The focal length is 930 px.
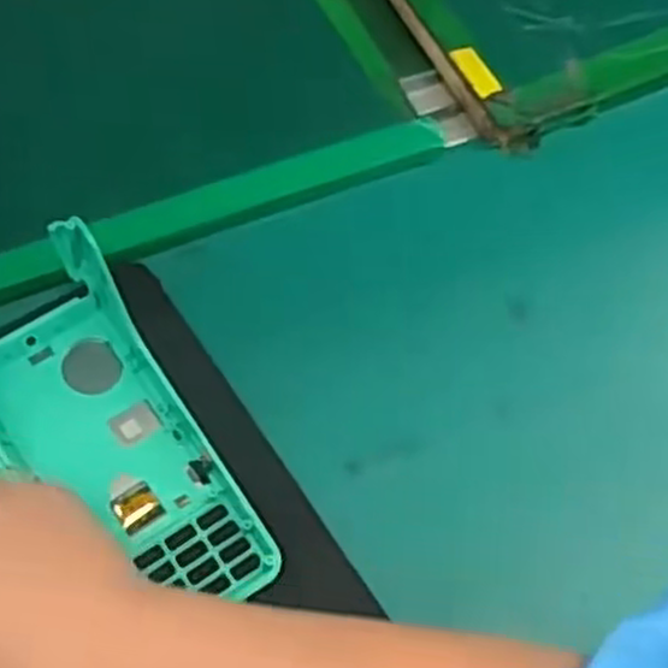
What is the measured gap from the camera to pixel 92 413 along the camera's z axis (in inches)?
15.53

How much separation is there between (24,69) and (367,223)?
190 millimetres

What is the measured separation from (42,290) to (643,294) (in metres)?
0.306

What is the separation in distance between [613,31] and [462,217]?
0.437ft

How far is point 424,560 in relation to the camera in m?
0.432

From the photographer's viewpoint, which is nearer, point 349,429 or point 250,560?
point 250,560

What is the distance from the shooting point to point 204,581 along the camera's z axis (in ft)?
1.231

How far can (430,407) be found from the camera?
1.507ft

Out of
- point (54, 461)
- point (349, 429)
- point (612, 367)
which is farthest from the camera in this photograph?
point (612, 367)

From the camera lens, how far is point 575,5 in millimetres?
541

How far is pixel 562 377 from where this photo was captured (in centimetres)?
48.8

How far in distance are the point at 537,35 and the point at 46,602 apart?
0.397 metres

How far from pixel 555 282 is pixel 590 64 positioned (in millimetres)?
117

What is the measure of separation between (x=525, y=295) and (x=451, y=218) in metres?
0.055

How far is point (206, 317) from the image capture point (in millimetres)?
436

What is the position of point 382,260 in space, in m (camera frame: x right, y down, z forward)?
(0.023, -0.038, 0.493)

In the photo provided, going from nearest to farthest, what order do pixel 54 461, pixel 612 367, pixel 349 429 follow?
pixel 54 461 < pixel 349 429 < pixel 612 367

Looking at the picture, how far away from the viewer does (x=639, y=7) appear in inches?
21.39

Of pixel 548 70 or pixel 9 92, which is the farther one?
pixel 548 70

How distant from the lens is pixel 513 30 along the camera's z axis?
0.524m

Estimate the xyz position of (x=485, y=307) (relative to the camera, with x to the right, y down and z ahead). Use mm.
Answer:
(76, -13, 491)

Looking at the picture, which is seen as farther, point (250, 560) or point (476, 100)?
point (476, 100)

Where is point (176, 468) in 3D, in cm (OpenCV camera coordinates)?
(-6.8, 5.8, 39.0)
